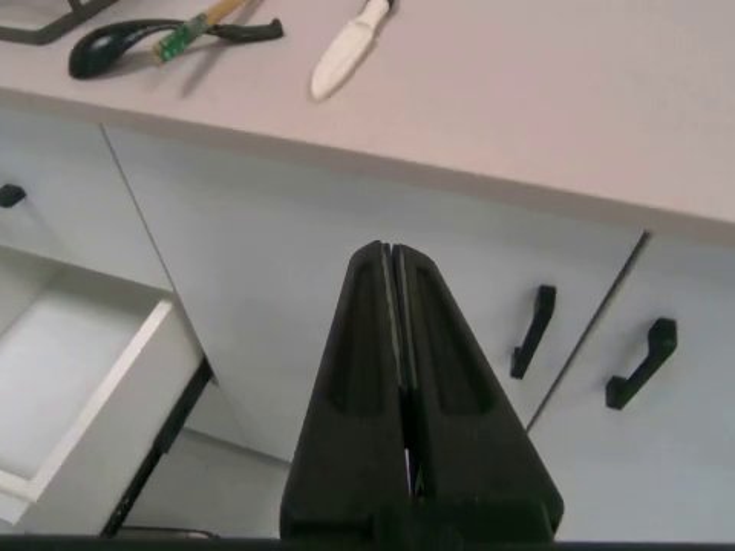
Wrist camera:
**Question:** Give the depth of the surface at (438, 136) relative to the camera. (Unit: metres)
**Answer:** Approximately 0.333 m.

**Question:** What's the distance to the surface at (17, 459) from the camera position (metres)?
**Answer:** I'd say 0.579 m.

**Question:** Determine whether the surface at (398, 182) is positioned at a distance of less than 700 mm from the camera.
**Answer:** yep

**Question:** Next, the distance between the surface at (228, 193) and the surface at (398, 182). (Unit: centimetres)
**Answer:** 14.0 cm

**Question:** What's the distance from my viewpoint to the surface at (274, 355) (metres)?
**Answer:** Roughly 0.586 m from the viewpoint.

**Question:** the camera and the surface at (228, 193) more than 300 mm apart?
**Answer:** yep

